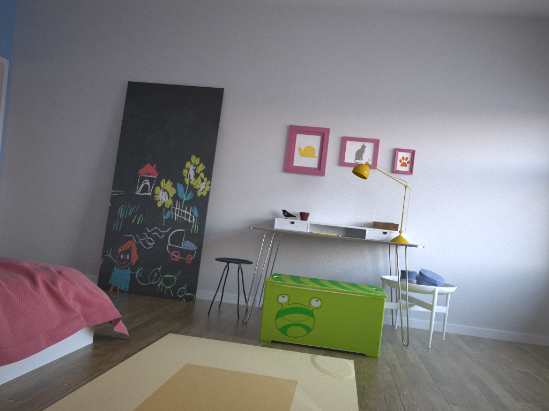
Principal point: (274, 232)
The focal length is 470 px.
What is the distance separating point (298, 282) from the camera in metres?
3.21

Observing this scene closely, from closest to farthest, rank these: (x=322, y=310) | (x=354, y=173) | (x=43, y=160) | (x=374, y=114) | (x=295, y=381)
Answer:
(x=295, y=381)
(x=322, y=310)
(x=354, y=173)
(x=374, y=114)
(x=43, y=160)

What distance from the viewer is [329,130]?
4351 millimetres

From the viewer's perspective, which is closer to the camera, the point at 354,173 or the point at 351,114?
the point at 354,173

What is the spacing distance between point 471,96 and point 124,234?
3.39 metres

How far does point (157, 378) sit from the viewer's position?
227 cm

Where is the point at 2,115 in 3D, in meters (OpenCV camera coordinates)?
(-2.73, -1.16, 4.77)

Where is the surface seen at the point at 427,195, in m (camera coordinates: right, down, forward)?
(1.37, -0.32, 4.25)

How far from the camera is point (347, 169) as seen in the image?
435 cm

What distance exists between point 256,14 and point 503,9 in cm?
214

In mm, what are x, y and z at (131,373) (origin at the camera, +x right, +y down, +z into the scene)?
(-690, 685, 2284)

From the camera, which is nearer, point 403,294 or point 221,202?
point 403,294

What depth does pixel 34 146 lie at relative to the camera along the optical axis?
4.78 m

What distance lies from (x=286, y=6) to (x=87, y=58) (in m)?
2.01

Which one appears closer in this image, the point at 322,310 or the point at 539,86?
the point at 322,310

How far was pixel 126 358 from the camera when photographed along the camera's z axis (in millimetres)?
2519

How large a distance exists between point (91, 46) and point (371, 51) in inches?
107

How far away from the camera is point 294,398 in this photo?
220 centimetres

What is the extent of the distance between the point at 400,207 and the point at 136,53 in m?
2.93

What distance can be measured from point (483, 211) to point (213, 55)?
2.88 meters

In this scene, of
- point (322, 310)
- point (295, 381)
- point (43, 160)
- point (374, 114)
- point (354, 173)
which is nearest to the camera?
point (295, 381)

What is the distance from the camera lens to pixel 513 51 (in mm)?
4151

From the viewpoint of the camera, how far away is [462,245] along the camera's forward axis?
4215mm
